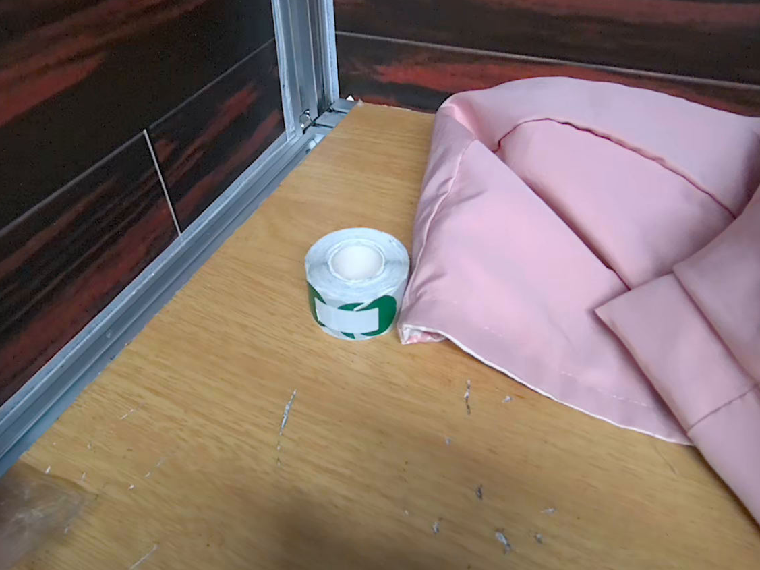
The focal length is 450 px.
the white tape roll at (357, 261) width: 49 mm.
